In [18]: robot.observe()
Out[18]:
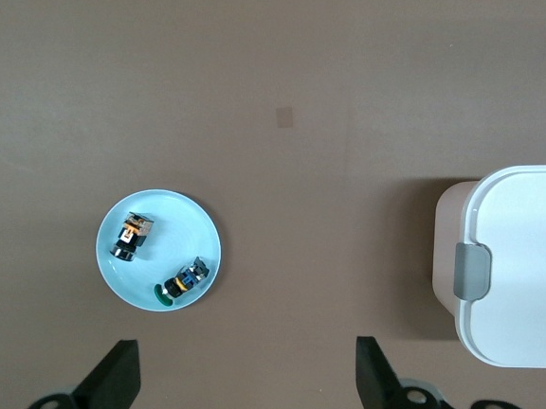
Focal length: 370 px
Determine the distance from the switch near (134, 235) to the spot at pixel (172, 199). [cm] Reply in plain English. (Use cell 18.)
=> The direct distance between the switch near (134, 235) and the spot at pixel (172, 199) works out to 7.6 cm.
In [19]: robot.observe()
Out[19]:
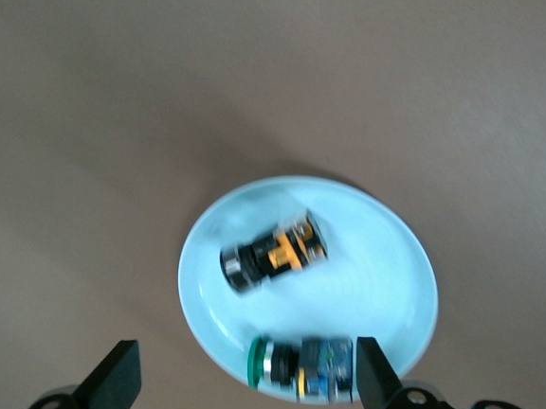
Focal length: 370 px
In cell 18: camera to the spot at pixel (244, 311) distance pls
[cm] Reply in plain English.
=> Seen from the camera, the spot at pixel (244, 311) lies at a depth of 57.0 cm.
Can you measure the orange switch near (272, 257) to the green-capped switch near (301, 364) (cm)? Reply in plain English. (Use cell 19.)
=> The 3D distance between the orange switch near (272, 257) and the green-capped switch near (301, 364) comes to 9.4 cm.
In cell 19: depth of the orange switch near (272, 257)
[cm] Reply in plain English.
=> The orange switch near (272, 257) has a depth from the camera of 23.1 cm.
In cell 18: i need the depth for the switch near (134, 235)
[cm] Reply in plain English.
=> The switch near (134, 235) lies at roughly 52.3 cm from the camera.
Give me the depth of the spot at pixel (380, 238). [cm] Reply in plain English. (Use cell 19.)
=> From where the picture was taken, the spot at pixel (380, 238) is about 24.9 cm away.
